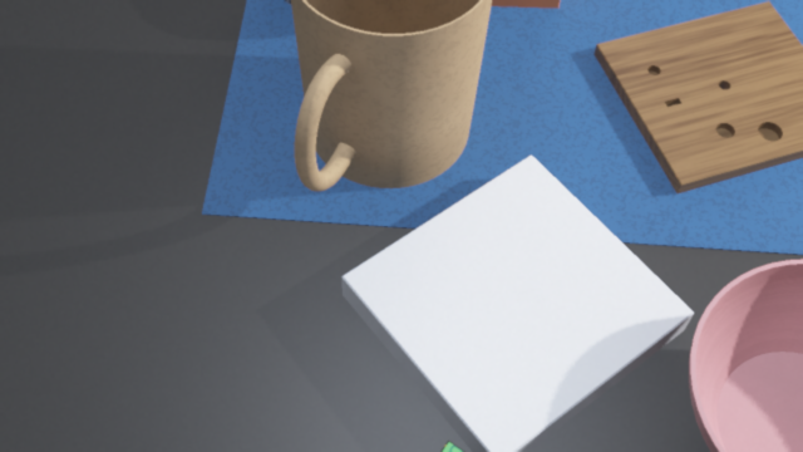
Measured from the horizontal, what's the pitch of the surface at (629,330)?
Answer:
approx. 0 deg
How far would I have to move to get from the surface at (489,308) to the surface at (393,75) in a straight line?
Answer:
approx. 12.0 cm
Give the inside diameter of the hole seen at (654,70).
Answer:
approx. 0.8 cm
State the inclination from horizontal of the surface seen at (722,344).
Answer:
approx. 59 deg
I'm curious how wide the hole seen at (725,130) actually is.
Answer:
approx. 1.1 cm
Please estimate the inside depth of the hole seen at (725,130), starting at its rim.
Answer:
approx. 0.5 cm
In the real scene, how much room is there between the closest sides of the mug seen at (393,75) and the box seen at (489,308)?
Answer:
approx. 2.9 cm
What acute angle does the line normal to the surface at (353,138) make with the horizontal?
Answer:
approx. 1 deg
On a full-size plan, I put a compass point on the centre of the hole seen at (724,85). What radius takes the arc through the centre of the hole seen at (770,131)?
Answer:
approx. 3.9 cm
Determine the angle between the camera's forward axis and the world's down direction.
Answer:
approx. 33 deg
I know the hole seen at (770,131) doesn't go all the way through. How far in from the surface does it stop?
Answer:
approx. 0.6 cm
